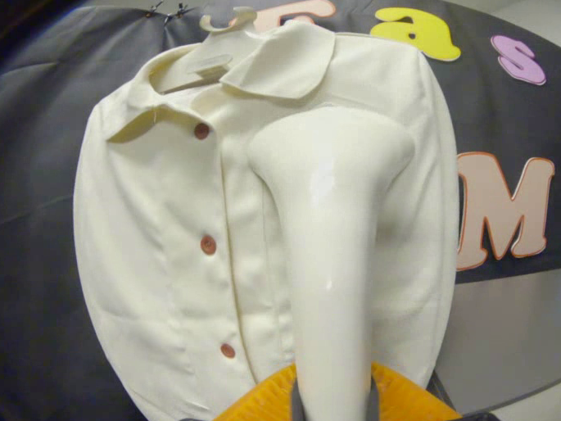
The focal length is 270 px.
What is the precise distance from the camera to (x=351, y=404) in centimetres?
7.8

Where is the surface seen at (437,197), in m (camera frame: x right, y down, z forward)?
(0.111, -0.014, 0.170)

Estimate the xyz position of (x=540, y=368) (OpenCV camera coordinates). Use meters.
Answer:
(0.263, 0.181, 0.126)

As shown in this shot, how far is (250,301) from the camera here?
0.625 ft

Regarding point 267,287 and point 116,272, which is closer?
point 267,287

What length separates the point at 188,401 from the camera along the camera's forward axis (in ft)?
0.669

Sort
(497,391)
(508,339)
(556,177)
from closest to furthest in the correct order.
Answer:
(497,391), (508,339), (556,177)

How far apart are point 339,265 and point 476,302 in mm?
377

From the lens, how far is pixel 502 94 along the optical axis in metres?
0.428

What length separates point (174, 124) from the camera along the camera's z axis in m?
0.205

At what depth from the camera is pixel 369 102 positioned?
0.176m

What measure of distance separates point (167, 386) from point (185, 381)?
0.114 ft

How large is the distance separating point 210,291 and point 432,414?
6.99 inches

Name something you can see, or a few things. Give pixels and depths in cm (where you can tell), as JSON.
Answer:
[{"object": "booth wall", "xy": [4, 225]}, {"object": "garment steamer", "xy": [332, 275], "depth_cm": 9.7}, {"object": "shirt", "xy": [168, 225], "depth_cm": 20.8}, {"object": "cabinet", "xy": [545, 339], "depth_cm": 16.6}]

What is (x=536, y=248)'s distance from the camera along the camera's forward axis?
0.450 meters

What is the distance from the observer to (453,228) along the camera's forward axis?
0.179m

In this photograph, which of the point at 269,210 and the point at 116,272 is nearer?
the point at 269,210

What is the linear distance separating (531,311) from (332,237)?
15.64 inches
